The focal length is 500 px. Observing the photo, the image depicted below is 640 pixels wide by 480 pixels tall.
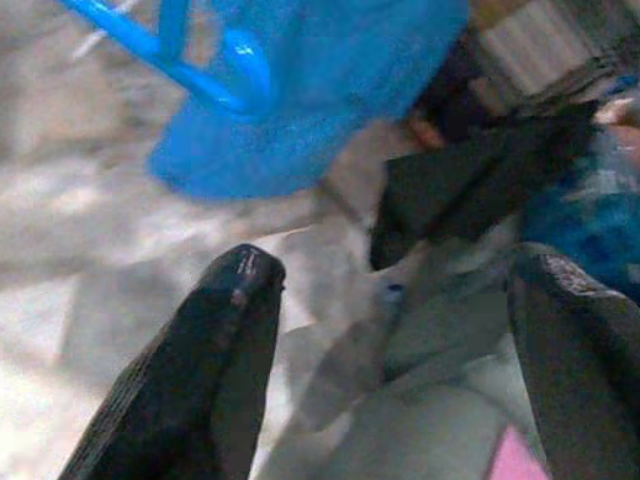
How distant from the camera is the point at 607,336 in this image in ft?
0.21

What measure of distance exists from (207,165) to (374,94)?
1.222 feet

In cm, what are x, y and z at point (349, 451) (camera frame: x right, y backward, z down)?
(5.1, -84.1, 35.9)

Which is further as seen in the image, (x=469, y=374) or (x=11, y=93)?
(x=11, y=93)

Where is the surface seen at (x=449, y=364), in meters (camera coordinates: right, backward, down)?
(0.229, -0.869, 0.221)

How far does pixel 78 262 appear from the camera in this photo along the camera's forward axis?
3.075 ft

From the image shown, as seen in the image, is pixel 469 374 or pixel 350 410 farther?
pixel 350 410

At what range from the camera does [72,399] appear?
82.8cm

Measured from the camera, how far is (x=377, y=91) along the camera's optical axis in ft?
3.32

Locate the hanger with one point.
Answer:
(141, 35)

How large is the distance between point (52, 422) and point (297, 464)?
44.4cm

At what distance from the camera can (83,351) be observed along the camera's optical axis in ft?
2.86

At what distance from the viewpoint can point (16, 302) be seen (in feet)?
2.79

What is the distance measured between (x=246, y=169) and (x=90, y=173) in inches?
12.16

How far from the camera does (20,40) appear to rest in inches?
42.62

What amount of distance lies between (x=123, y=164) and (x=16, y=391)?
505 millimetres

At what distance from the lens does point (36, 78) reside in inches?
41.92
